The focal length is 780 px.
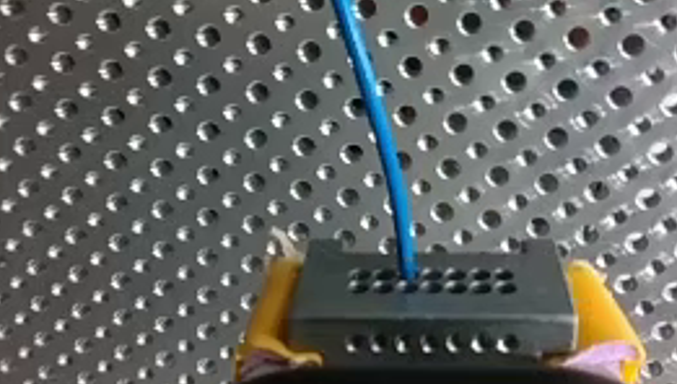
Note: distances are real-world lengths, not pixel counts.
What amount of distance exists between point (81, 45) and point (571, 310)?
0.882 ft

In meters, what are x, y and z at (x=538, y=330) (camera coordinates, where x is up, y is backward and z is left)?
(-0.019, -0.107, -0.028)

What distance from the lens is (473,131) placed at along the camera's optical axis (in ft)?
1.001

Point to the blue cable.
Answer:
[354, 37]

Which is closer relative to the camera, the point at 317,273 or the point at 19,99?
the point at 317,273

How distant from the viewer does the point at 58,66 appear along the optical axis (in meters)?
0.334

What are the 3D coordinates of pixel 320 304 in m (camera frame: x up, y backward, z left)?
(-0.016, -0.112, 0.003)

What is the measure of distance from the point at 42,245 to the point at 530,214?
0.220 m

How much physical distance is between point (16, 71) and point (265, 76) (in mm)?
105

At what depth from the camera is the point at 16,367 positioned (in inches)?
16.20

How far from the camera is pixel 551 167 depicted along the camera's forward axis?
0.305m

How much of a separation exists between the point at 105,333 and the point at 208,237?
0.271 feet

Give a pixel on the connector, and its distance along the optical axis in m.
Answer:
(434,302), 0.110 m

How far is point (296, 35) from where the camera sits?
30.4 cm

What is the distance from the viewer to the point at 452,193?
0.318 meters

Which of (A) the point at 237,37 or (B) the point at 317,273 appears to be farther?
(A) the point at 237,37

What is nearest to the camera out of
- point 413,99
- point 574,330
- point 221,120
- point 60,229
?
point 574,330

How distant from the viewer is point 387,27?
295 mm

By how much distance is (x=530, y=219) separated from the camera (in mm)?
316
